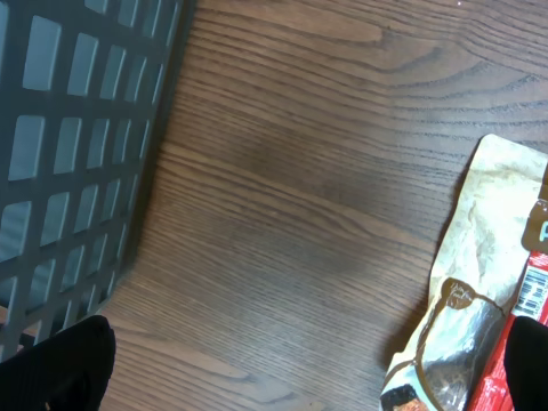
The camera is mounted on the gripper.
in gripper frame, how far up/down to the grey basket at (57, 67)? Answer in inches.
Up: 2.3 in.

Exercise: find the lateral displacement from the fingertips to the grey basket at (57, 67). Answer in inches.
Left: 3.7 in.

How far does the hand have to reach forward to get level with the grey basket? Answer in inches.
Around 3.1 in.

